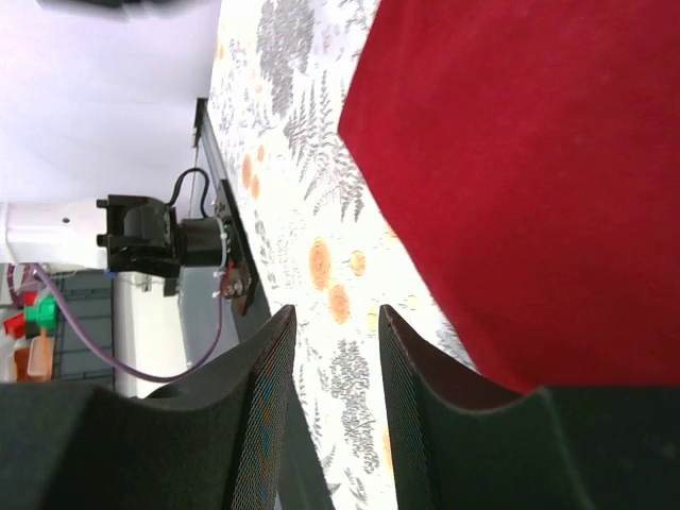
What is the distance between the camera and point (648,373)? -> Roughly 11.5 cm from the viewpoint.
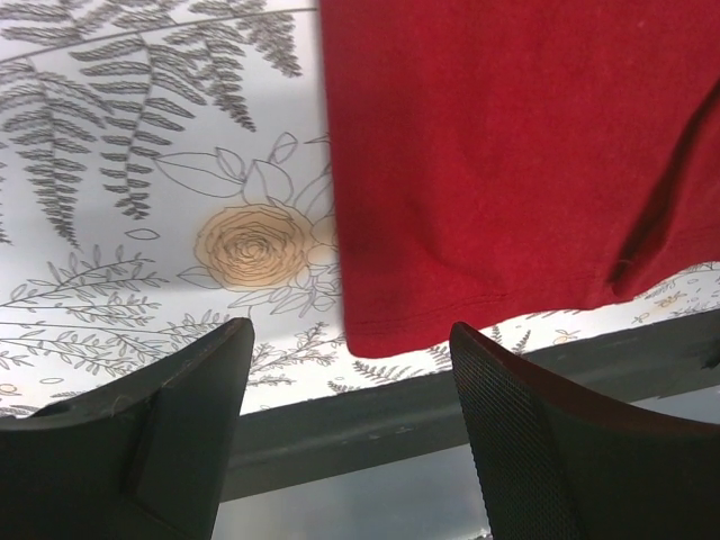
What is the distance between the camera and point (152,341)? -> Roughly 17.5 cm from the viewpoint.
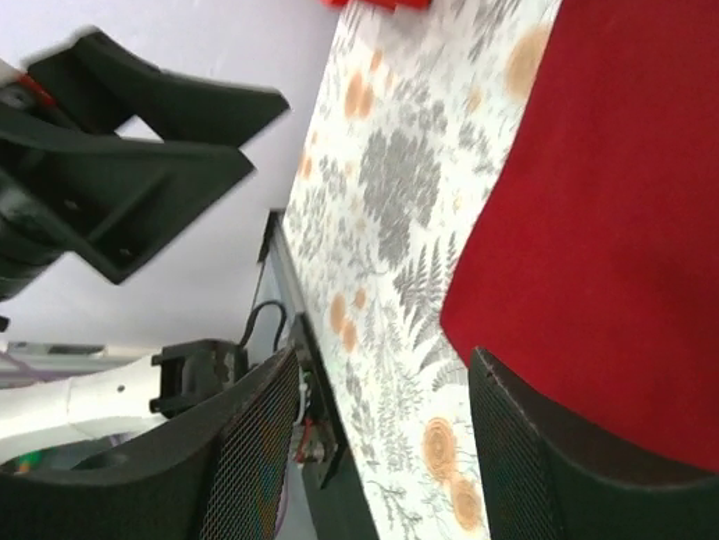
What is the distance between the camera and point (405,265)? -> Roughly 41.4 cm from the viewpoint.
